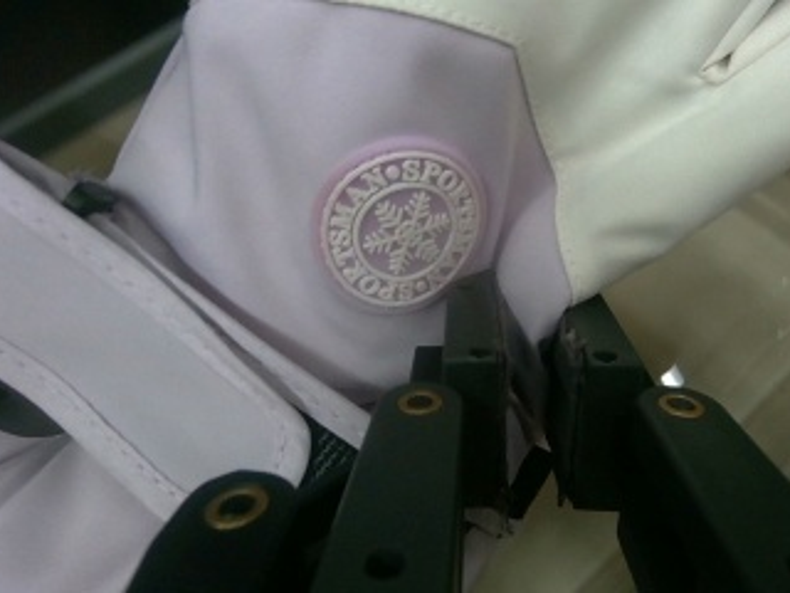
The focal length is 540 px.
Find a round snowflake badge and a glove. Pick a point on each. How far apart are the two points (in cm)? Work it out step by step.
Round snowflake badge: at (403, 213), depth ≈ 8.3 cm
Glove: at (383, 147), depth ≈ 8.0 cm
Difference in the image plane ≈ 1.0 cm
Depth difference = 8.3 - 8.0 = 0.3 cm
Total distance = sqrt(difference in the image plane^2 + depth difference^2) = sqrt(1.0^2 + 0.3^2) = 1.0 cm
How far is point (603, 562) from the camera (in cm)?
15.7
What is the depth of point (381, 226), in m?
0.083
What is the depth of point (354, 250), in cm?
8.3
